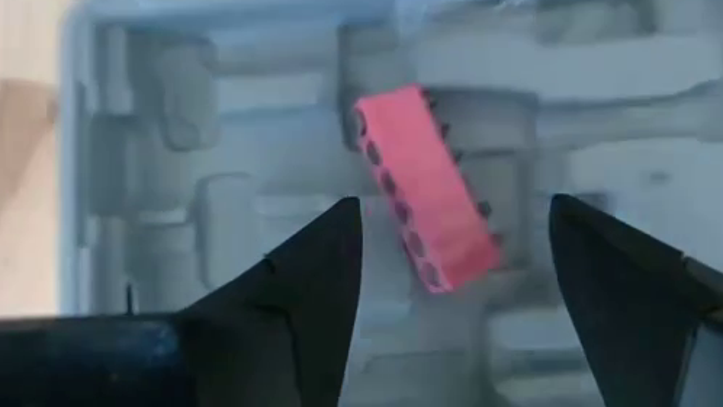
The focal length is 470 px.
So the gripper opens to 3 cm. Is the pink bit holder at (429,188) narrow enough for it?
Yes.

Using the pink bit holder at (429,188) as the anchor, say whether the open tool case at (144,162) is right or left of it in the image.
Left.

